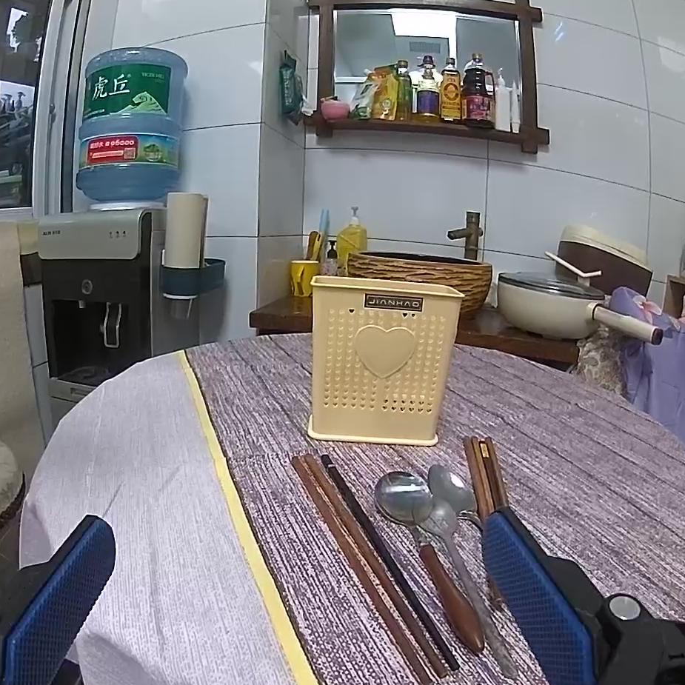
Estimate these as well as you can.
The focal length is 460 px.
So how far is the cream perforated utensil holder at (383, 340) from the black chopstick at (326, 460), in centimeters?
The distance is about 12.2 cm.

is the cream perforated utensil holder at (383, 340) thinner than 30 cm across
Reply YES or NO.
YES

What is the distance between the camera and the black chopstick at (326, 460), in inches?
Looks like 15.9 in.

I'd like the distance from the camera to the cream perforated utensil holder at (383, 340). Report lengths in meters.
Depth: 0.411 m.

